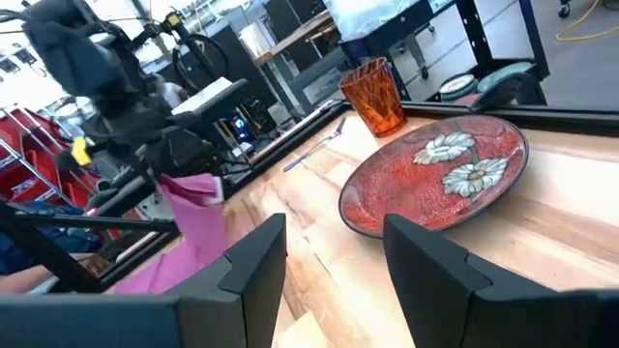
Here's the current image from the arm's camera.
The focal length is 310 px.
Prompt: Is the orange cup too wide to fit between gripper fingers opened all the way to 0.03m?
A) Yes
B) No
Response: A

Prompt: Within the camera frame, is the red plate seen at 439,173 situated up or down from the orange cup?
A) up
B) down
Response: B

